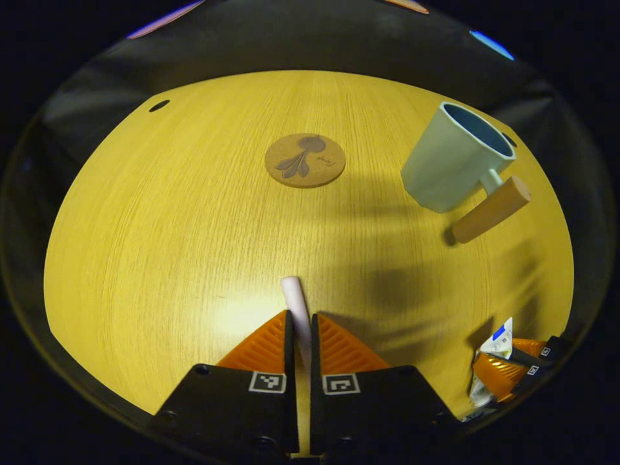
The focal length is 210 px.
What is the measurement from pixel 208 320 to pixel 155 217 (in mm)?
137

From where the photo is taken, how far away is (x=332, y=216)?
0.615 ft

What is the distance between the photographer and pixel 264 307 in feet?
0.492

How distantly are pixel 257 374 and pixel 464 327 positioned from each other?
196 millimetres

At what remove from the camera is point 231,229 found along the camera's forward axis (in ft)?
0.578

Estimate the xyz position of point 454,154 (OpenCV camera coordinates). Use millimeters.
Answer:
(110, -68, 119)

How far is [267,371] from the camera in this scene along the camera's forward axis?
0.242ft

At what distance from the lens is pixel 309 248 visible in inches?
6.79

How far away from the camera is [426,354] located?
5.28 inches

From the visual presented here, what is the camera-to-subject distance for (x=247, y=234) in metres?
0.175

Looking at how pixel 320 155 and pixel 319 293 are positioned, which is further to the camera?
pixel 320 155

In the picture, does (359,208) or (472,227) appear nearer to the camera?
(472,227)

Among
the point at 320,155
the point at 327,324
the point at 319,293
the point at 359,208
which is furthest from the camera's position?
the point at 320,155

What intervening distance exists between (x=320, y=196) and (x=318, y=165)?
44 mm

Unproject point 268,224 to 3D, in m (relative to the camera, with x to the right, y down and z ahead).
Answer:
(-0.036, -0.008, 0.180)

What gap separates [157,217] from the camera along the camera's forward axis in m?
0.178

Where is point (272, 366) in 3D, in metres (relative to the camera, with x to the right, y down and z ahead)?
(-0.018, 0.072, 0.078)

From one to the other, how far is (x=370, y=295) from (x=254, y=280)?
3.79 inches

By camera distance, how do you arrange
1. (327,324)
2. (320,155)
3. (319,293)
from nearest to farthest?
(327,324), (319,293), (320,155)

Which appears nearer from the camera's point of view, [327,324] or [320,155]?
[327,324]

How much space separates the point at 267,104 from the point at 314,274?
0.300m

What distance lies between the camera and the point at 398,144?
24.0cm

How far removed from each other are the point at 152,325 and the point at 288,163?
0.234 metres
